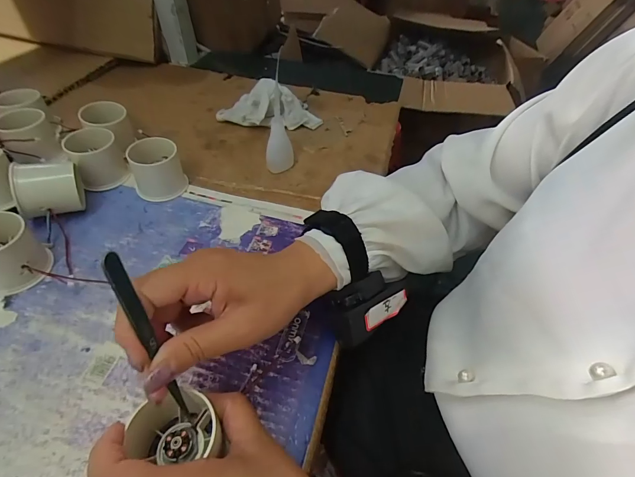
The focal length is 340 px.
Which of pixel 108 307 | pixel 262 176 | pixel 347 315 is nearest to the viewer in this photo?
pixel 347 315

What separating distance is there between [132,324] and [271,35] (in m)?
1.16

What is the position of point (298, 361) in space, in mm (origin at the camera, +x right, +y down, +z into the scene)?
(-15, 96, 275)

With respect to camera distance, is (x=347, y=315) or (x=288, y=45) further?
(x=288, y=45)

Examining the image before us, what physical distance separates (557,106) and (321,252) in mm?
193

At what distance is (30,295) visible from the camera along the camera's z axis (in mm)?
298

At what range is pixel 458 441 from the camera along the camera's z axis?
0.709 feet

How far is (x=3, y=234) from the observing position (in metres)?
0.30

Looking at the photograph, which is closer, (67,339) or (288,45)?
(67,339)

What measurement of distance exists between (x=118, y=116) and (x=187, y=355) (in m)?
0.35

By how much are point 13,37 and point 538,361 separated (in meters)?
0.94

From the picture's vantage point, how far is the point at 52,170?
333 mm

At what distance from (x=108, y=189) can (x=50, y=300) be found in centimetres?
14.3

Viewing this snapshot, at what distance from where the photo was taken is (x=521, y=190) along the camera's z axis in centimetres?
27.9

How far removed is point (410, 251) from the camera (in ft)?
0.96

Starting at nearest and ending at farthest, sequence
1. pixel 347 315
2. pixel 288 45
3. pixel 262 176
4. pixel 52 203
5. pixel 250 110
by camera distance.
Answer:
pixel 347 315
pixel 52 203
pixel 262 176
pixel 250 110
pixel 288 45

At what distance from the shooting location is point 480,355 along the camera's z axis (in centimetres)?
22.1

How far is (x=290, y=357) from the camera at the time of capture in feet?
0.91

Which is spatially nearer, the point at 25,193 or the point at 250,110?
the point at 25,193

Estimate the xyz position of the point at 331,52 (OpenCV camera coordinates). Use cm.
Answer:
(4.8, -62.2, 112.5)

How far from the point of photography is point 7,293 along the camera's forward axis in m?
0.29

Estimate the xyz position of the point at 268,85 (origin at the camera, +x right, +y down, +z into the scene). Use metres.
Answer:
(-0.069, -0.217, 0.476)

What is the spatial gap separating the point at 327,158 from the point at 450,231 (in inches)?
7.63
